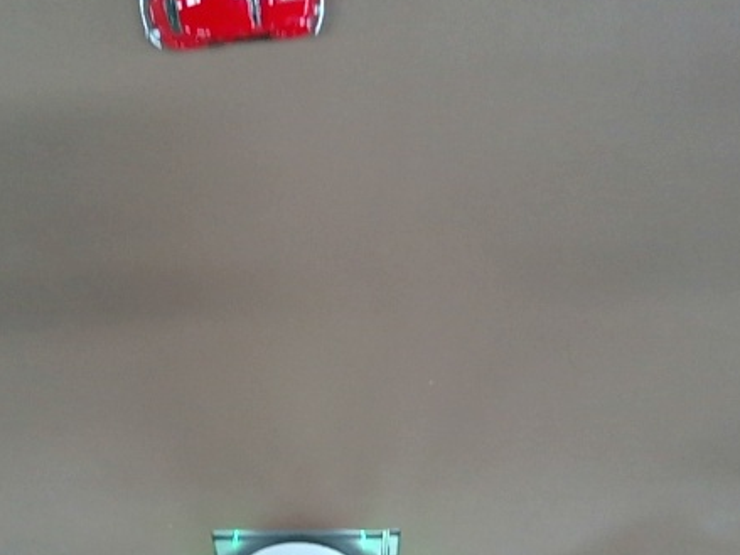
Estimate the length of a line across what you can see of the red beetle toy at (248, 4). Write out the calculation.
Physical size ≈ 12.0 cm
Endpoints: (141, 11), (326, 0)
Size in the image = √((326 - 141)² + (11 - 0)²) = 185 px
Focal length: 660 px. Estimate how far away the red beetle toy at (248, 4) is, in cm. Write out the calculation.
Depth = focal length · physical size / size in the image = 660 · 12.0 / 185 = 42.8 cm
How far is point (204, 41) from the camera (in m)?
0.42
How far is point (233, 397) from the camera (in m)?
0.59
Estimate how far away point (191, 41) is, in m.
0.42
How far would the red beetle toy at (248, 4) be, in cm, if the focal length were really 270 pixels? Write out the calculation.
Depth = focal length · physical size / size in the image = 270 · 12.0 / 185 = 17.5 cm
